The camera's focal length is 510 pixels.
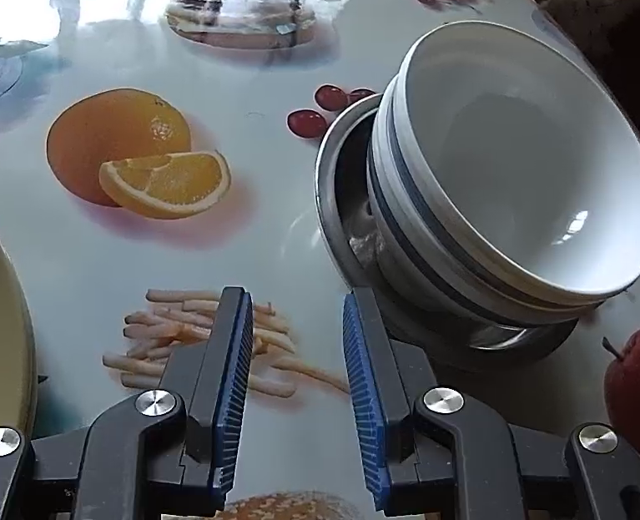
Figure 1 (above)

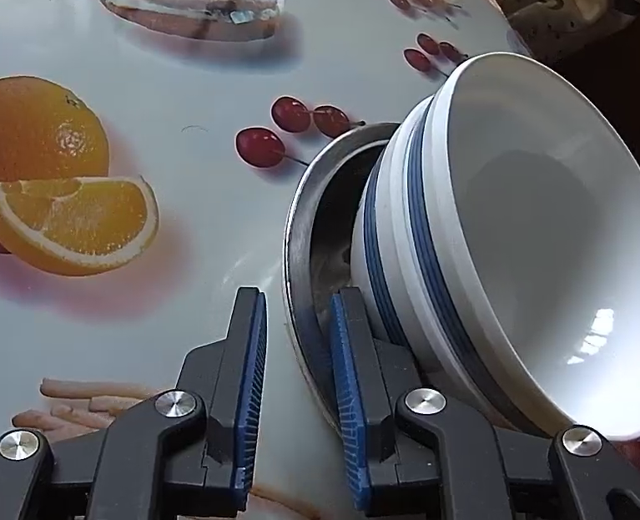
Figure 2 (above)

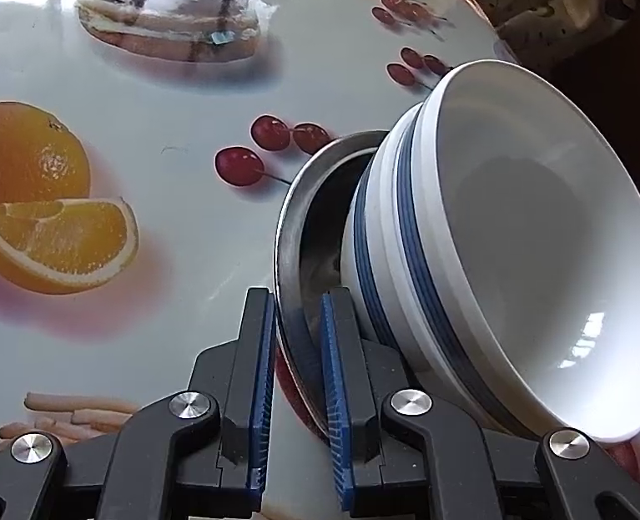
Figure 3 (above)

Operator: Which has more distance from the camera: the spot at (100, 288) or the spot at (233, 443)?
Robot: the spot at (100, 288)
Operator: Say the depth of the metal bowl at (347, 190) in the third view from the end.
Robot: 7.4 inches
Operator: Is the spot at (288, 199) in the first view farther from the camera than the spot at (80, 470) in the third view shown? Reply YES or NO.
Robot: YES
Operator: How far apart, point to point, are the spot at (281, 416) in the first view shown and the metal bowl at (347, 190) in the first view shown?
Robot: 3.4 inches
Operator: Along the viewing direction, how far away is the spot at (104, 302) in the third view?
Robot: 5.7 inches
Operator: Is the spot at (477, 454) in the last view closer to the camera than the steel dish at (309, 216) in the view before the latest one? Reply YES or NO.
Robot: YES
